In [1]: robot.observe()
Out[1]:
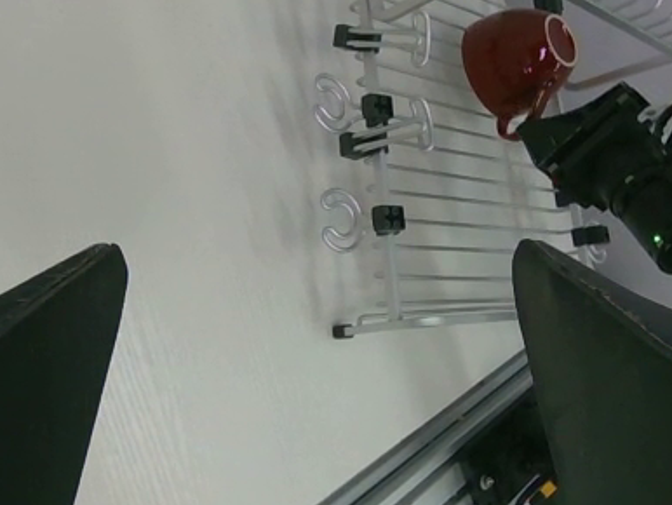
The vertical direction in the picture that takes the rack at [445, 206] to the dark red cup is up.
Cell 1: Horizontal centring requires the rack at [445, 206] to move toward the left.
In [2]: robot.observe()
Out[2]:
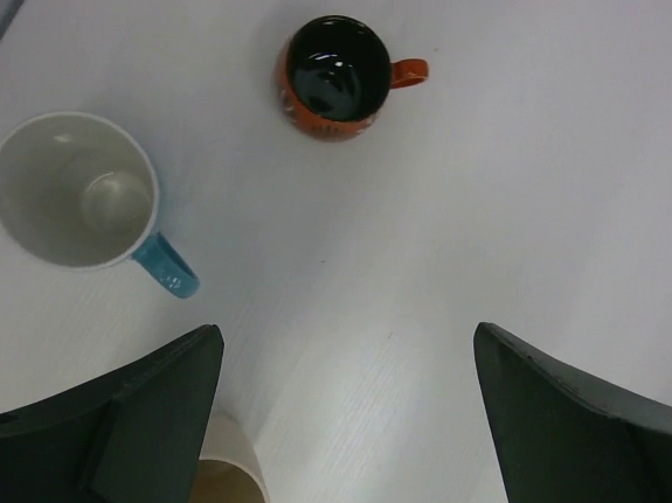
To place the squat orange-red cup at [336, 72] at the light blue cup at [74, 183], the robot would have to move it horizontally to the left in the image.
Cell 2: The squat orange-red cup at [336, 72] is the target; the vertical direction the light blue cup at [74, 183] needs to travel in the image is up.
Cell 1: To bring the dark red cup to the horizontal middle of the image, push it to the left.
